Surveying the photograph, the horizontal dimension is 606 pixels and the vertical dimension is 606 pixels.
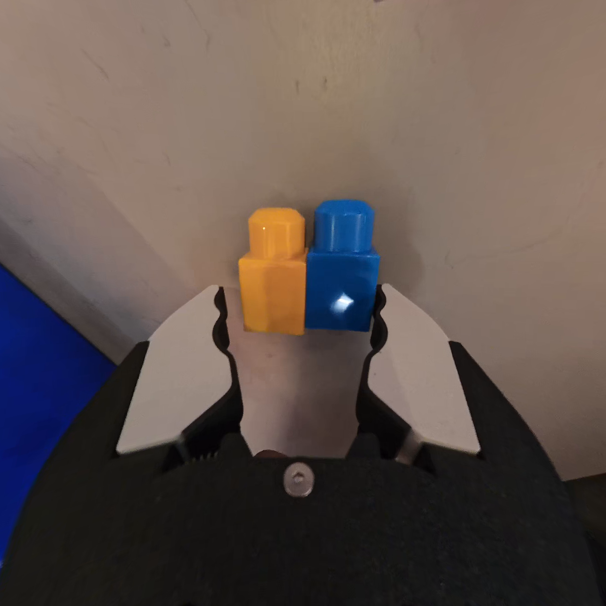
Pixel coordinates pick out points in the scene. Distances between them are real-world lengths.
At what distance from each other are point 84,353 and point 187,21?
19.4 centimetres

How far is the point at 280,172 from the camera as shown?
12.6cm

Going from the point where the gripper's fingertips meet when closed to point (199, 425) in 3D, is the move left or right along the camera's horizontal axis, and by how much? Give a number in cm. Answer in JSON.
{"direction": "left", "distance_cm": 2.4}

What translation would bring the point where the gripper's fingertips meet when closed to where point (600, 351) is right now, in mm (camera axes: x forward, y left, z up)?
(6, -176, -38)

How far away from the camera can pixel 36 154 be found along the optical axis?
0.13m

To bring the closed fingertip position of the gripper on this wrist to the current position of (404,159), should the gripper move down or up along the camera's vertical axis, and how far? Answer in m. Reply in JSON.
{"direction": "up", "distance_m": 0.057}

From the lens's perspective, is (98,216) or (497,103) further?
(98,216)

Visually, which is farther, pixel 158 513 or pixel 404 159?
pixel 404 159

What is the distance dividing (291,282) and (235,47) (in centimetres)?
10.1

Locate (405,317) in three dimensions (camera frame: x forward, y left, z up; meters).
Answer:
(0.099, -0.040, -0.006)

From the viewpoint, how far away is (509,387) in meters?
0.17

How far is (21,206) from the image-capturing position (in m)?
0.14

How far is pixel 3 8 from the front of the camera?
10.8 cm

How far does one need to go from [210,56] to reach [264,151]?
0.04 m

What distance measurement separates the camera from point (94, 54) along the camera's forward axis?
0.11 m

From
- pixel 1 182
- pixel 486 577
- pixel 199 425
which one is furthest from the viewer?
pixel 1 182

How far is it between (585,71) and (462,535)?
16.5 cm

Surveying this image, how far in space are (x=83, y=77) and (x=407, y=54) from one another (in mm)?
143

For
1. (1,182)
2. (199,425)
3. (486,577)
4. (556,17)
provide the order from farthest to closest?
(1,182)
(556,17)
(199,425)
(486,577)

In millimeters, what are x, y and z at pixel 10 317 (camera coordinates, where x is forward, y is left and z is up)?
(149, 172, -9)

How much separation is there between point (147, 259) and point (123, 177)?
44 millimetres

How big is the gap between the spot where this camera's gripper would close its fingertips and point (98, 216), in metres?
0.12

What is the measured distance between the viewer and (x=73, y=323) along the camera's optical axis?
0.18m

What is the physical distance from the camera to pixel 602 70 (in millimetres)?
99

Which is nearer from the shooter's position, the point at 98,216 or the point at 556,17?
the point at 556,17

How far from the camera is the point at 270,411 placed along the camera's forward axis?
19.6 cm

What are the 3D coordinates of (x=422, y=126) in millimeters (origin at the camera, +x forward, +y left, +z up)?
(112, -53, 78)
